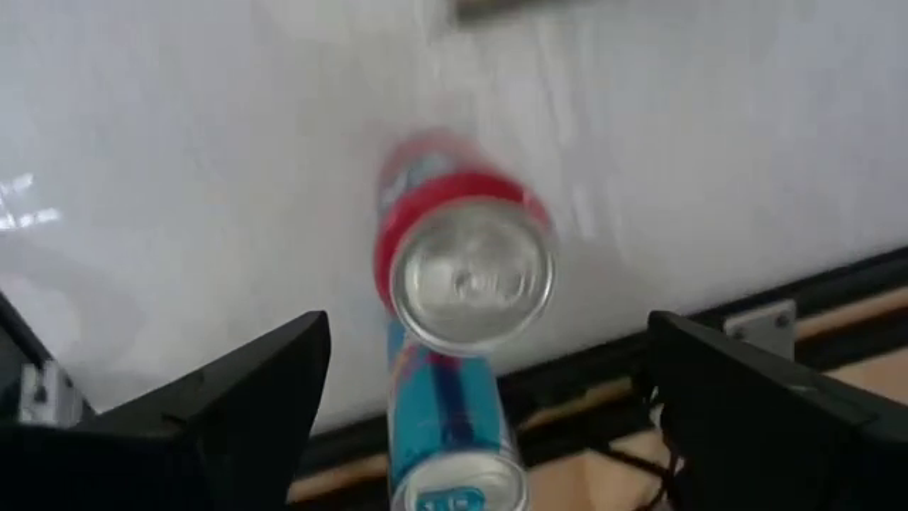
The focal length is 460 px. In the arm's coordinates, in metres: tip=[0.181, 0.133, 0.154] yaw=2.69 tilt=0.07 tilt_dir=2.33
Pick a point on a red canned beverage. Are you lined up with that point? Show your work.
Red canned beverage: pixel (464, 243)
Going straight down, the gripper lands at: (473, 263)
Offset right in the picture: about -0.003 m
Offset up in the picture: about 0.007 m
Picture right, in the arm's axes = (cos(yaw), sin(yaw)) = (cos(2.69), sin(2.69)) = (-0.900, 0.436)
Picture up, in the arm's axes = (-sin(yaw), cos(yaw)) = (-0.436, -0.900)
Move = offset right * picture right + offset up * picture up = -0.003 * (-0.900, 0.436) + 0.007 * (-0.436, -0.900) = (0.000, -0.008) m
New position = tip + move = (0.181, 0.133) + (0.000, -0.008) = (0.181, 0.125) m
Length of the move = sqrt(0.000^2 + (-0.008)^2) = 0.008 m
Lined up (within 0.02 m)? 0.008 < 0.02, so yes
